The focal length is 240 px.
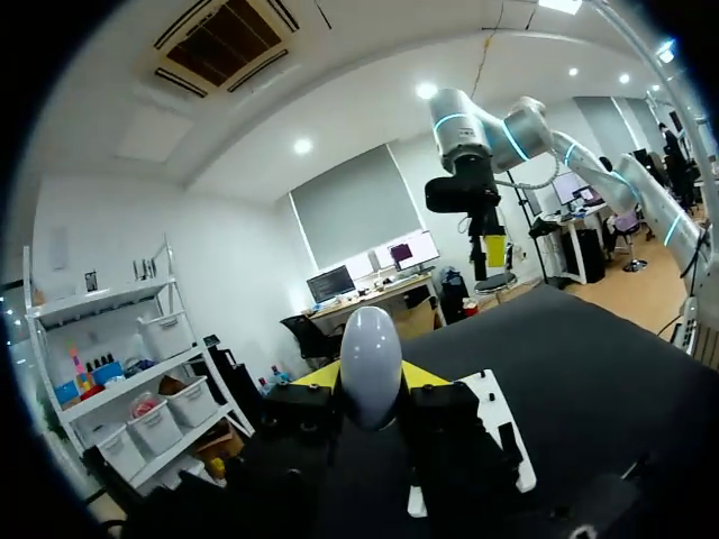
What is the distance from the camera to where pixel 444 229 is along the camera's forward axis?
283.2cm

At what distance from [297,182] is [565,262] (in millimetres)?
3646

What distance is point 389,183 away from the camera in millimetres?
2922

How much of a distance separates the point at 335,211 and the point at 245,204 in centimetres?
123.7

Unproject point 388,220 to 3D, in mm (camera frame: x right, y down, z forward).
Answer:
(226, -688, 2992)

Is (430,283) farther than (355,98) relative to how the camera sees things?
Yes

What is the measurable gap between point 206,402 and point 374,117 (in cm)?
288.1

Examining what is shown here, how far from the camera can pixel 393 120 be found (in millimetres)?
2296

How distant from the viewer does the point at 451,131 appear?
32.6 centimetres

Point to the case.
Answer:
(371, 364)

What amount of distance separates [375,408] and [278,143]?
249.7 centimetres

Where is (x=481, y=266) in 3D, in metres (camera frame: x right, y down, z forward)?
(0.173, -0.012, 0.341)

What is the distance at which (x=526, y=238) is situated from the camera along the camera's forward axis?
8.427 feet

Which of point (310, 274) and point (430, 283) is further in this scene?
point (310, 274)

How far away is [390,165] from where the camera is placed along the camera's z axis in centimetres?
288.3

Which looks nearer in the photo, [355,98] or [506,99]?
[355,98]

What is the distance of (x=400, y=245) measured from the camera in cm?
280.6

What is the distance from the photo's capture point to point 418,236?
8.948ft
